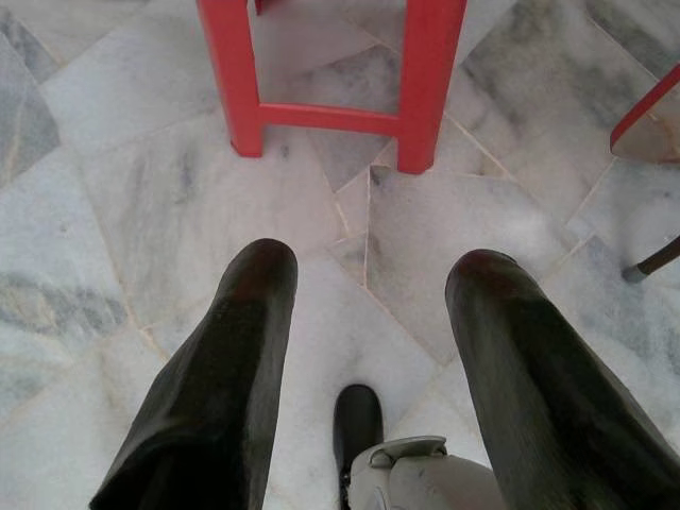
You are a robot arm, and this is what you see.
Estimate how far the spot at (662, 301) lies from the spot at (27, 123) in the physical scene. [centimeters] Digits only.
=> 110.8
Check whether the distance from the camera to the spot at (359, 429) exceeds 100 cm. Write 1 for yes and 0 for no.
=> 0
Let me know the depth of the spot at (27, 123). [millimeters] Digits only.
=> 762
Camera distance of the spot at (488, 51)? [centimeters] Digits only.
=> 79.1
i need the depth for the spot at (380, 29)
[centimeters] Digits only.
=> 80.4
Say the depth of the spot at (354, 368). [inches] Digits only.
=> 25.6
